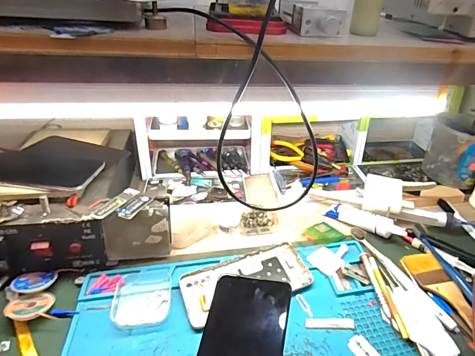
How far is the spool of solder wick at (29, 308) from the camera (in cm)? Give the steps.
Endpoints: (3, 309), (54, 302)
True size ≈ 5.9 cm
Size in pixels = √((54 − 3)² + (309 − 302)²) = 51 px
Focal length ≈ 340 px
Distance from the camera = focal length × true size ÷ size in pixels = 340 × 5.9 ÷ 51 = 39.3 cm
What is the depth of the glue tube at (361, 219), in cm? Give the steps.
Endpoints: (332, 207), (406, 235)
True size ≈ 13.0 cm
Size in pixels = √((406 − 332)² + (235 − 207)²) = 79 px
Distance from the camera = focal length × true size ÷ size in pixels = 340 × 13.0 ÷ 79 = 55.9 cm
